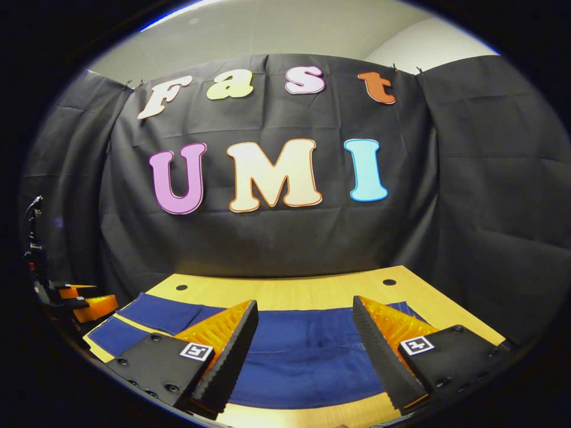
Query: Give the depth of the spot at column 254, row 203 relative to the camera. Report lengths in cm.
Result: That's 75.8 cm.
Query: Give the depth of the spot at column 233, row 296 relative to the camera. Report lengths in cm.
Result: That's 65.0 cm.
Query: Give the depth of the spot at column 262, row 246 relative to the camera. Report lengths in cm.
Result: That's 78.2 cm.
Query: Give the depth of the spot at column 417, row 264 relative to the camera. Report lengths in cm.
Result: That's 79.9 cm.
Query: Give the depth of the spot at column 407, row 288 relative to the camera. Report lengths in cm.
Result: That's 55.7 cm.
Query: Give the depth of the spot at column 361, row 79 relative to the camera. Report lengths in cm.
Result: That's 71.6 cm.
